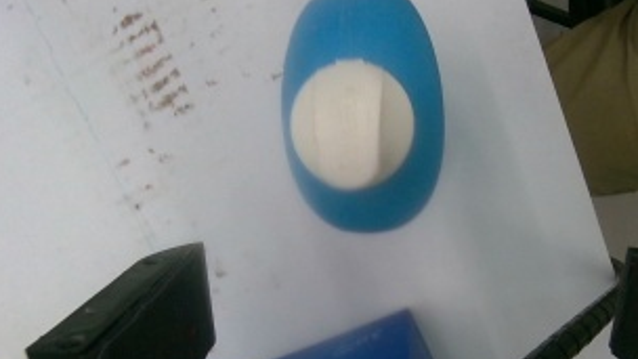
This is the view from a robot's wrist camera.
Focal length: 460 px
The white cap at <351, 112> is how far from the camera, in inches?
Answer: About 4.5 in from the camera.
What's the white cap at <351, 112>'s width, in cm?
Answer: I'd say 3.4 cm.
